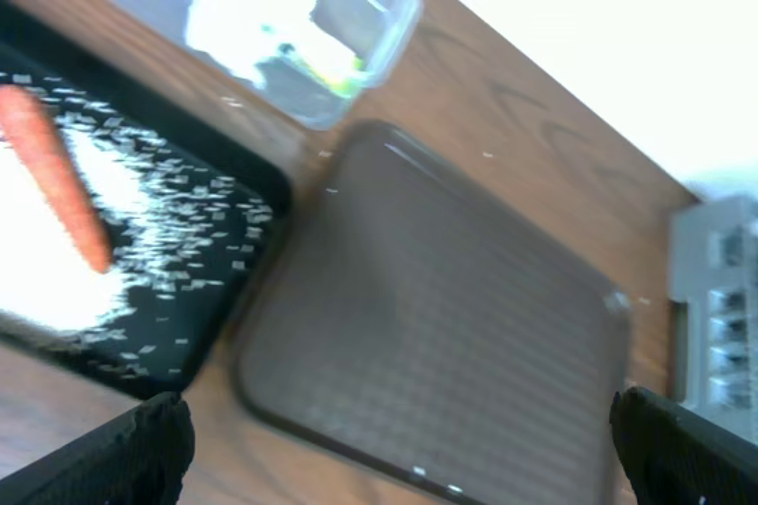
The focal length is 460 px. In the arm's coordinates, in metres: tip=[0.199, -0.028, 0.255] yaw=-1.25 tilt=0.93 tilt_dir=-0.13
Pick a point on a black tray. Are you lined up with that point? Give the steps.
Black tray: at (4, 48)
Spot straight below the gripper: (201, 416)
Offset right in the image ≈ -0.165 m
Offset up in the image ≈ 0.240 m
Image right, in the arm's axes = (cos(yaw), sin(yaw)) = (cos(-1.25), sin(-1.25)) = (0.315, -0.949)
Image up, in the arm's axes = (-sin(yaw), cos(yaw)) = (0.949, 0.315)
Move = offset right * image right + offset up * image up = -0.165 * (0.315, -0.949) + 0.240 * (0.949, 0.315) = (0.176, 0.232) m
New position = tip + move = (0.199, -0.028) + (0.176, 0.232) = (0.375, 0.204) m
Distance to move = sqrt(0.176^2 + 0.232^2) = 0.291 m
Lined up (within 0.02 m)? 0.291 >= 0.02, so no
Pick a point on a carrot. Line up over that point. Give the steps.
Carrot: at (20, 114)
Spot straight below the gripper: (201, 416)
Offset right in the image ≈ -0.138 m
Offset up in the image ≈ 0.178 m
Image right, in the arm's axes = (cos(yaw), sin(yaw)) = (cos(-1.25), sin(-1.25)) = (0.315, -0.949)
Image up, in the arm's axes = (-sin(yaw), cos(yaw)) = (0.949, 0.315)
Move = offset right * image right + offset up * image up = -0.138 * (0.315, -0.949) + 0.178 * (0.949, 0.315) = (0.125, 0.187) m
New position = tip + move = (0.199, -0.028) + (0.125, 0.187) = (0.324, 0.159) m
Distance to move = sqrt(0.125^2 + 0.187^2) = 0.225 m
Lined up before moving (within 0.02 m)? 0.225 >= 0.02, so no
